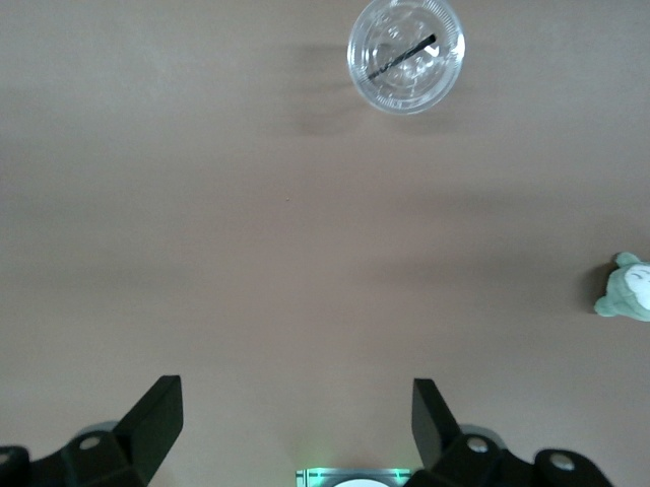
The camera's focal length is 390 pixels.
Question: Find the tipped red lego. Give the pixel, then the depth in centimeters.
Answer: Can't see any tipped red lego

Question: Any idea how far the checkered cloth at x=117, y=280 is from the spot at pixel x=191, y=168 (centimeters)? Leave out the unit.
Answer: Not in this picture

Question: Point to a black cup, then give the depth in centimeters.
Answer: Can't see any black cup

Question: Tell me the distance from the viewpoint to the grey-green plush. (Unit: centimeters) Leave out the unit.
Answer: 50.2

